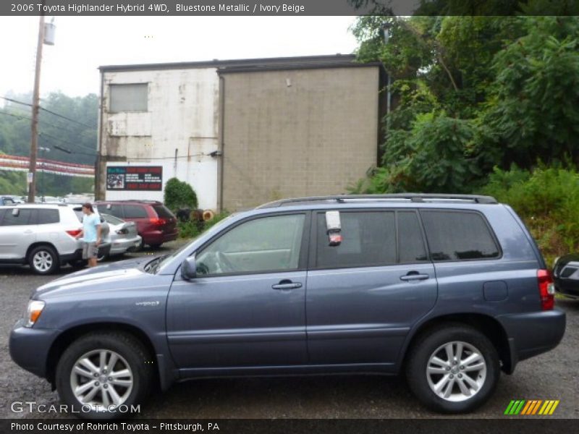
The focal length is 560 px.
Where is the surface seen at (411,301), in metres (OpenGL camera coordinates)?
(0.99, -0.69, -4.54)

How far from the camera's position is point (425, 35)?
22.2 meters

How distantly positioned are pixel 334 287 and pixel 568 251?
981cm

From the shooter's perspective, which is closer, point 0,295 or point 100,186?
point 0,295

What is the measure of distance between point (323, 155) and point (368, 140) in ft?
6.46

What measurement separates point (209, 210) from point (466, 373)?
2044cm

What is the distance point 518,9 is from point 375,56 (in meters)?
7.29

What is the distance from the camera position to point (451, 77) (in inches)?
880

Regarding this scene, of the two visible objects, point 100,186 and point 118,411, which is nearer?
point 118,411

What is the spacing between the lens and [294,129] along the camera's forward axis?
2366 cm

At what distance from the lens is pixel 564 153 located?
15.2 m

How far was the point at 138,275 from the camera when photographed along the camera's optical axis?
15.5ft

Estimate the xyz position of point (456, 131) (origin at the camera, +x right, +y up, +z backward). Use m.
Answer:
(4.66, 2.40, -15.56)

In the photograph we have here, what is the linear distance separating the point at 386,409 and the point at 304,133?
1953 cm

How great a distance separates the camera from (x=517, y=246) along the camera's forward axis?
4766 millimetres

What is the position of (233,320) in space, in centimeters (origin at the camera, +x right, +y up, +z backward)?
(-45, -84, -448)

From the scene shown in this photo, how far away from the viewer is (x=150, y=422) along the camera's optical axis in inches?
175

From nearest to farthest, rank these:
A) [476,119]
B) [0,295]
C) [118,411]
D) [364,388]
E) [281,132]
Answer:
[118,411], [364,388], [0,295], [476,119], [281,132]

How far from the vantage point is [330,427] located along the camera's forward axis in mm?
4332

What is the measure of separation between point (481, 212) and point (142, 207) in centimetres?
1450

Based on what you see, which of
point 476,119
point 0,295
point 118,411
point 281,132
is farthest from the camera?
point 281,132

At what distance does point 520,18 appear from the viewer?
608 inches

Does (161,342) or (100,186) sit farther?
(100,186)
